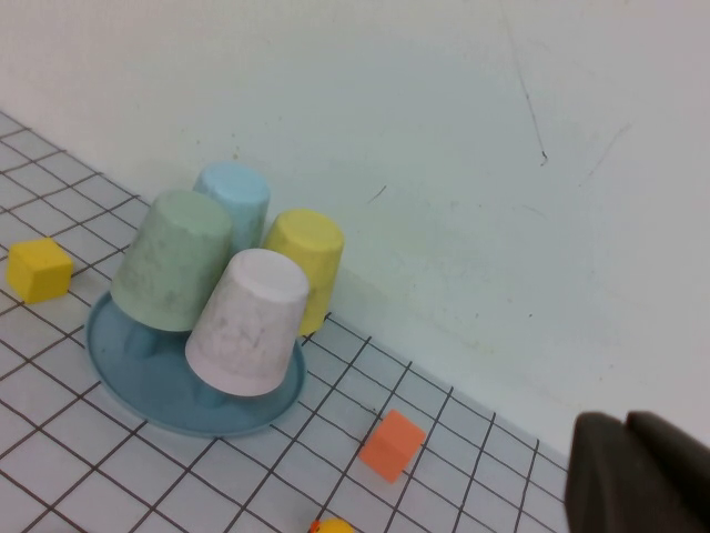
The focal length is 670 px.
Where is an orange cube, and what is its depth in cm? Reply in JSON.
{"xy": [395, 441], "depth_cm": 46.7}
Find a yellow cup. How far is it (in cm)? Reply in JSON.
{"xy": [302, 233], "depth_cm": 45.0}
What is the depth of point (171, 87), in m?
0.55
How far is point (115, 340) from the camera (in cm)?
47.4
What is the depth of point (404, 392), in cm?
55.4
